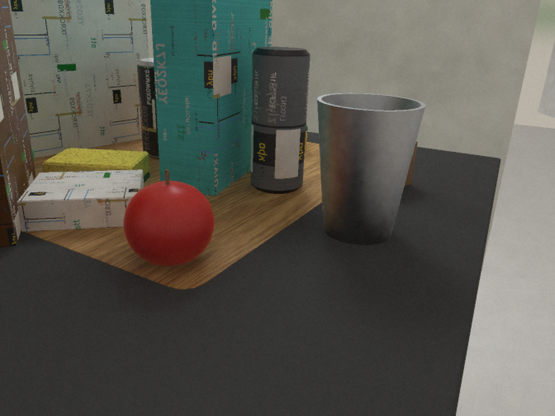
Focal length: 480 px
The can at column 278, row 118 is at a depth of 442 millimetres.
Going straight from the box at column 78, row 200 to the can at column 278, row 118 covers 186 millimetres.
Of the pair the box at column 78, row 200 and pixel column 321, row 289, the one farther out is the box at column 78, row 200.
